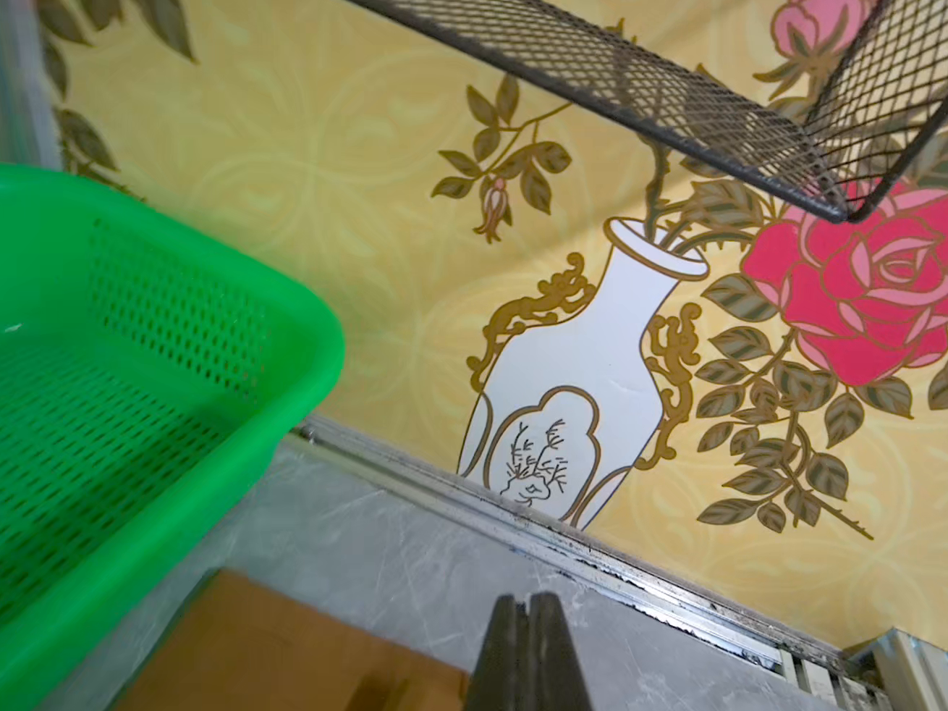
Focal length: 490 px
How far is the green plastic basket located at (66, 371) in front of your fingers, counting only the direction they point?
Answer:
roughly 21.1 centimetres
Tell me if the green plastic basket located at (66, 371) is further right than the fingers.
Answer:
no
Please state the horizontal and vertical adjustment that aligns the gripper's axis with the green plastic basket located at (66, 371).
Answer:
29.5 centimetres left, 7.0 centimetres down
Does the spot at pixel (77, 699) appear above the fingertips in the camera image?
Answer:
no
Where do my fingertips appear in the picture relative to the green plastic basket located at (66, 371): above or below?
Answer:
below
